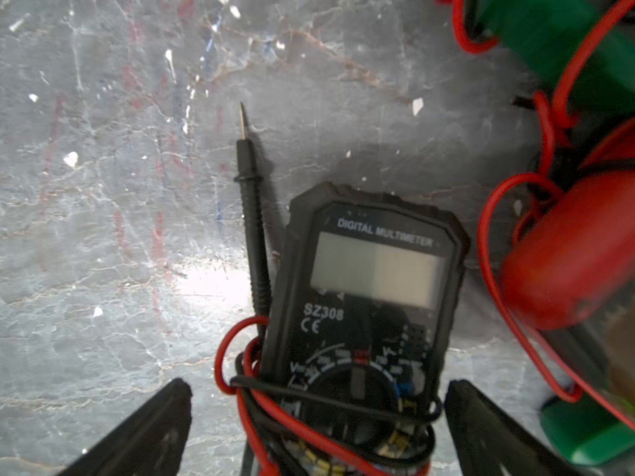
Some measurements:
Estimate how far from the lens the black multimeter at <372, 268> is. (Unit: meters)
0.083 meters.
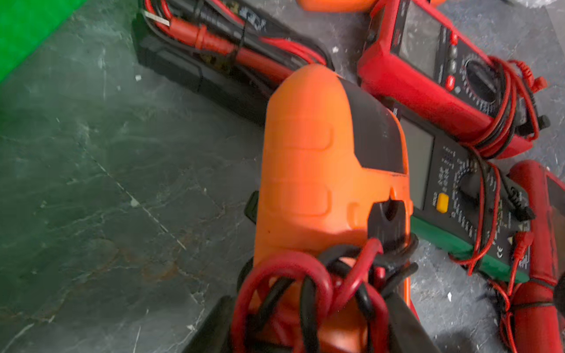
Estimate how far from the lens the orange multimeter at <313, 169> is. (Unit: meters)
0.081 meters.
